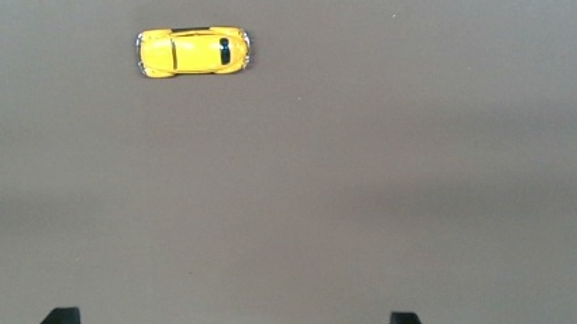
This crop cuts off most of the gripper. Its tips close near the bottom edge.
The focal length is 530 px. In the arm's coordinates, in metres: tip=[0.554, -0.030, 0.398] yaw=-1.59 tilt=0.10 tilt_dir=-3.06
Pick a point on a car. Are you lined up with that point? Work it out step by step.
Car: pixel (203, 49)
Going straight down, the gripper lands at: (256, 108)
Offset right in the picture ≈ -0.049 m
Offset up in the picture ≈ 0.064 m
Picture right, in the arm's axes = (cos(yaw), sin(yaw)) = (cos(-1.59), sin(-1.59)) = (-0.019, -1.000)
Picture up, in the arm's axes = (-sin(yaw), cos(yaw)) = (1.000, -0.019)
Move = offset right * picture right + offset up * picture up = -0.049 * (-0.019, -1.000) + 0.064 * (1.000, -0.019) = (0.065, 0.048) m
New position = tip + move = (0.554, -0.030) + (0.065, 0.048) = (0.619, 0.018) m
Length of the move = sqrt(0.065^2 + 0.048^2) = 0.081 m
Lined up (within 0.02 m)? 0.081 >= 0.02, so no
